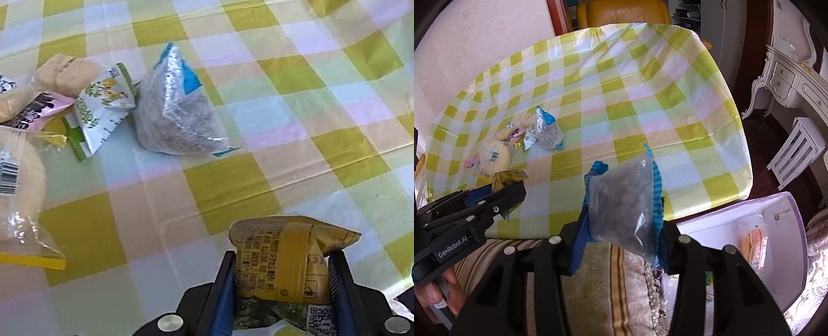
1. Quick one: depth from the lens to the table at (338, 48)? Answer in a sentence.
The camera sees the table at (338, 48) at a depth of 13.9 inches.
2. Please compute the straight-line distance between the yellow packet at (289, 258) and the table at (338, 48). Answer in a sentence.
The estimated distance from the table at (338, 48) to the yellow packet at (289, 258) is 13.1 inches.
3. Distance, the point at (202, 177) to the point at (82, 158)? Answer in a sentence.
The point at (202, 177) and the point at (82, 158) sit about 3.6 inches from each other.
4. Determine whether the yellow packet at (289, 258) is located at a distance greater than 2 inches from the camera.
Yes
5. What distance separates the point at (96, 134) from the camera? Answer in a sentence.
Looking through the camera, the point at (96, 134) is about 9.6 inches away.
